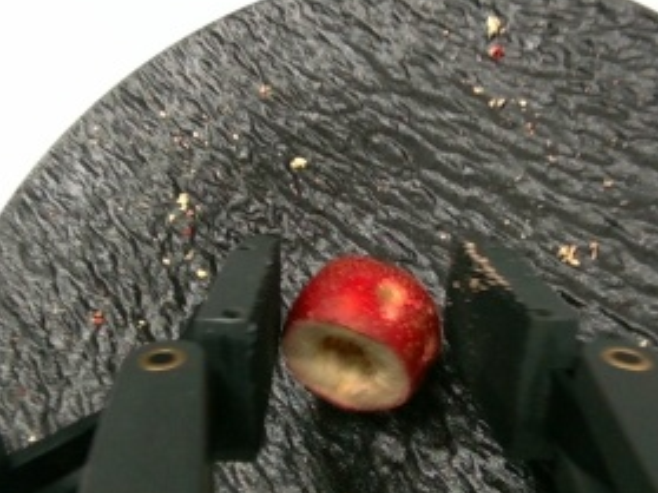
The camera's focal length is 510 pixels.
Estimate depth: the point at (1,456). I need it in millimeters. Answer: 56
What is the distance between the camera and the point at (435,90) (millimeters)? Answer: 146
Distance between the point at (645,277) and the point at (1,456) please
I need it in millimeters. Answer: 108
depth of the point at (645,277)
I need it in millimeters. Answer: 99
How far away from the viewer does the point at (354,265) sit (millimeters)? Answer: 92
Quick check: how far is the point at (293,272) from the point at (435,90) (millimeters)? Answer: 66
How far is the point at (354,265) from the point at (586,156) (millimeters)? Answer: 65
